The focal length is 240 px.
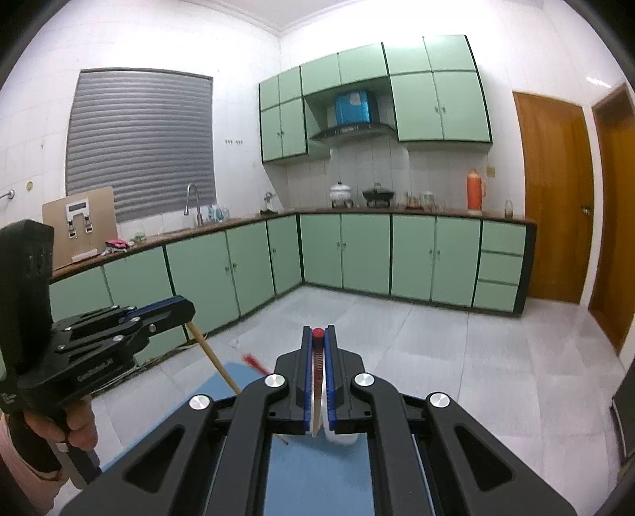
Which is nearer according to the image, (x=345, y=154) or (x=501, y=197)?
(x=501, y=197)

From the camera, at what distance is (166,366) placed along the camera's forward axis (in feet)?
4.276

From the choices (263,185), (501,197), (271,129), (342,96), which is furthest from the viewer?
(263,185)

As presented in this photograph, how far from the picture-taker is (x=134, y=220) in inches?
59.14

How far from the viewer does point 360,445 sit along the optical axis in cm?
36.5

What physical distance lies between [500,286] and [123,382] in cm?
278.4

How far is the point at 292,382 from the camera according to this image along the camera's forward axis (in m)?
0.083

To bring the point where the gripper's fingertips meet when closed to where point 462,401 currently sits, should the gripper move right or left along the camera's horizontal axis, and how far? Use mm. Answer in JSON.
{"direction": "right", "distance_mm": 713}

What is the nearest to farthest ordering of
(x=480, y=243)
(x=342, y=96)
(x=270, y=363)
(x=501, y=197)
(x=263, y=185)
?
(x=270, y=363) < (x=480, y=243) < (x=501, y=197) < (x=342, y=96) < (x=263, y=185)

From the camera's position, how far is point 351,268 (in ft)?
7.339

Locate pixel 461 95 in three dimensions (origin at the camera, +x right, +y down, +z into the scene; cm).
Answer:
(112.7, -137.0, 128.1)

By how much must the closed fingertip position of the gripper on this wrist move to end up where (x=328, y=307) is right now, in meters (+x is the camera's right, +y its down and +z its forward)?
(0.091, 0.279, 1.947)

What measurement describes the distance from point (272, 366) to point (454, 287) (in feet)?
4.888

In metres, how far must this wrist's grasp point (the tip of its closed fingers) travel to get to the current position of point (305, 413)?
0.061

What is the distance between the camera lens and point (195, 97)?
168.5 centimetres

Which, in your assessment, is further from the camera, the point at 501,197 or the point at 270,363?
the point at 501,197

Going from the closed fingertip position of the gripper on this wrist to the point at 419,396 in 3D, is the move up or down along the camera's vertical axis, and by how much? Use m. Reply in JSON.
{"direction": "down", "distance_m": 0.588}

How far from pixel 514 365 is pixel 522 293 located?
68.5 centimetres

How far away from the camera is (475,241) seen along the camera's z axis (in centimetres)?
154.7

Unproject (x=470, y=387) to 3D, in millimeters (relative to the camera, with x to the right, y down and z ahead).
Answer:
(806, 612, 989)

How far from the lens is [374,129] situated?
71.23 inches

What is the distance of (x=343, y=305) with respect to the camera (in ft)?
6.870

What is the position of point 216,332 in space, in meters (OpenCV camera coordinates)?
(-0.783, 0.474, 1.739)

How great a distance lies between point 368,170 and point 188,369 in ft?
7.932

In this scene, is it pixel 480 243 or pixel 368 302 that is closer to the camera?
pixel 480 243

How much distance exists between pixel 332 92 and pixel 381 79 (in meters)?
0.531

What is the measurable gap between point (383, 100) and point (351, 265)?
5.904 ft
